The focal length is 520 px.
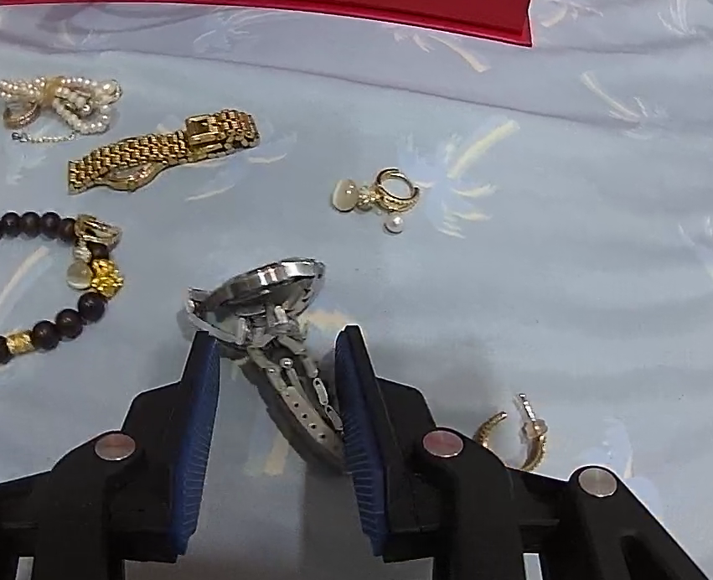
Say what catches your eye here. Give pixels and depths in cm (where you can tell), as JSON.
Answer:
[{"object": "gold pearl ring", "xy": [379, 194]}, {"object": "silver watch", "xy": [266, 302], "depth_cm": 12.9}, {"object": "gold earring", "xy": [517, 427], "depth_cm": 12.4}]

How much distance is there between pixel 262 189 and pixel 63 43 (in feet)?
0.506

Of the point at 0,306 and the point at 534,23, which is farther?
the point at 534,23

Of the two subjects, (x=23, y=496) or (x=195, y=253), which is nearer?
(x=23, y=496)

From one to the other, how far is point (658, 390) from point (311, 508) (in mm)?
99

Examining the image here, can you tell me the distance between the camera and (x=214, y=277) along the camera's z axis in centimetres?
14.3

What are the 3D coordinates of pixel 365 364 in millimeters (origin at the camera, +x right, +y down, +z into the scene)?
(2, 15, 104)

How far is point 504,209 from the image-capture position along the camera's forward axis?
0.524ft

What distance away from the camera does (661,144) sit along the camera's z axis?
181mm

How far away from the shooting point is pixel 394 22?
0.710ft

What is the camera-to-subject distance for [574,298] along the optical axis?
14.4cm

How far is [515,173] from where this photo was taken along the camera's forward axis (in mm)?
168

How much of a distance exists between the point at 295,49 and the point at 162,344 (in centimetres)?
13.8

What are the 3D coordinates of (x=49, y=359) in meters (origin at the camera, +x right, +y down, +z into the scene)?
(-0.084, 0.022, 0.126)

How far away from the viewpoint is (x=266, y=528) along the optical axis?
10.9 centimetres

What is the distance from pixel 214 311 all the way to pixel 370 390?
0.173ft

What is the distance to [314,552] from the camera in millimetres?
107

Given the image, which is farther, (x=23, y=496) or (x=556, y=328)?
(x=556, y=328)
